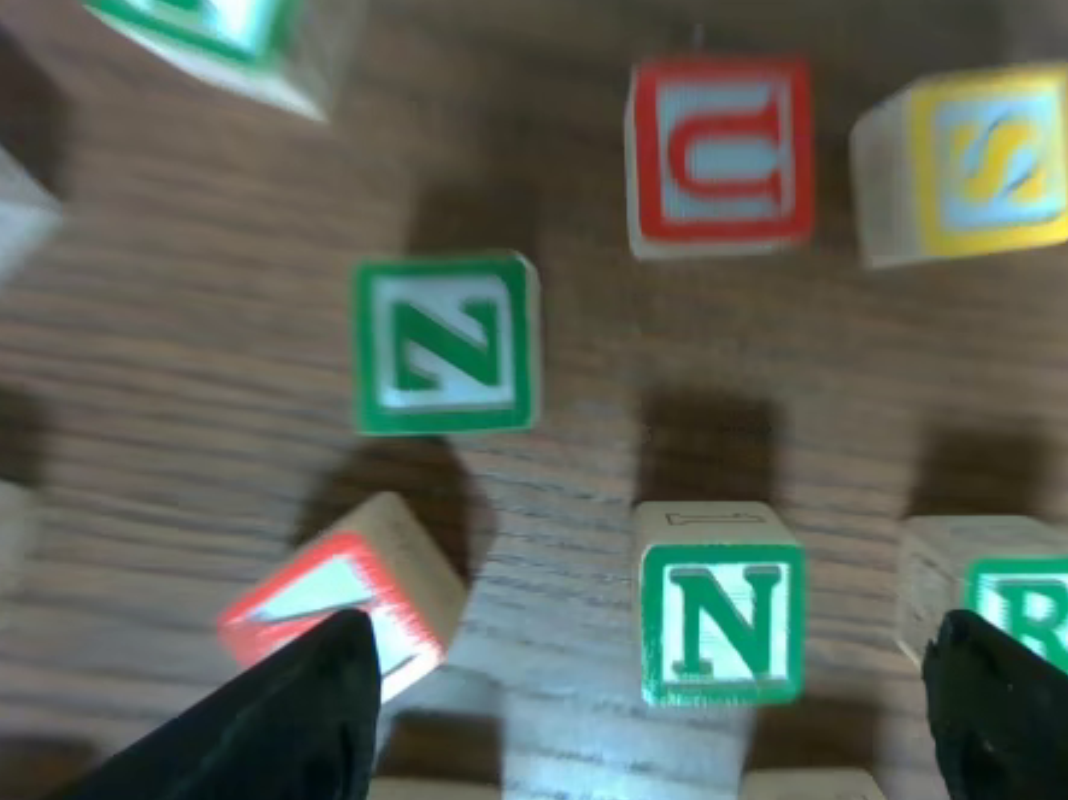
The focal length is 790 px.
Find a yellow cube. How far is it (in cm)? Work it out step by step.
Location: (965, 148)
Endpoints: (958, 73), (979, 255)
Apparent size = sqrt((979 - 958)^2 + (255 - 73)^2) = 183 px
Physical size ≈ 3.2 cm
Distance = focal length * physical size / apparent size = 790 * 3.2 / 183 = 13.8 cm
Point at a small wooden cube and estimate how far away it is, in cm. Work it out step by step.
Location: (719, 550)
Endpoints: (637, 603), (804, 603)
Apparent size = 804 - 637 = 167 px
Physical size ≈ 3.0 cm
Distance = focal length * physical size / apparent size = 790 * 3.0 / 167 = 14.2 cm
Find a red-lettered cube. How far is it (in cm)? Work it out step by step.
Location: (719, 112)
Endpoints: (716, 60), (722, 255)
Apparent size = sqrt((722 - 716)^2 + (255 - 60)^2) = 195 px
Physical size ≈ 3.2 cm
Distance = focal length * physical size / apparent size = 790 * 3.2 / 195 = 13.0 cm
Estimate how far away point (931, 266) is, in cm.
16.8
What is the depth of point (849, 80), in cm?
16.4
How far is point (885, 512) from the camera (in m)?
0.172
